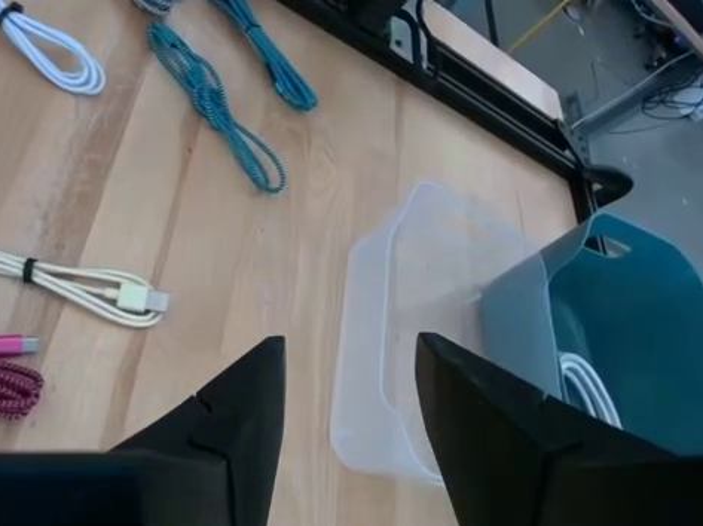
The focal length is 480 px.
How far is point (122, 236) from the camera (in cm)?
29.4
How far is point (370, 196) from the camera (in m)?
0.427
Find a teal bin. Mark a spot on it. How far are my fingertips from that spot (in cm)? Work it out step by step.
Where the fingertips would meet: at (350, 350), depth ≈ 10.9 cm
Teal bin: at (632, 318), depth ≈ 45.7 cm
Ahead = object depth - fingertip depth = 45.7 - 10.9 = 34.8 cm
Right of the fingertips ≈ 30.5 cm
Down from the fingertips ≈ 2.9 cm
Distance = sqrt(ahead^2 + right^2 + down^2) = sqrt(34.8^2 + 30.5^2 + 2.9^2) = 46.4 cm
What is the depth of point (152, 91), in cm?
34.5
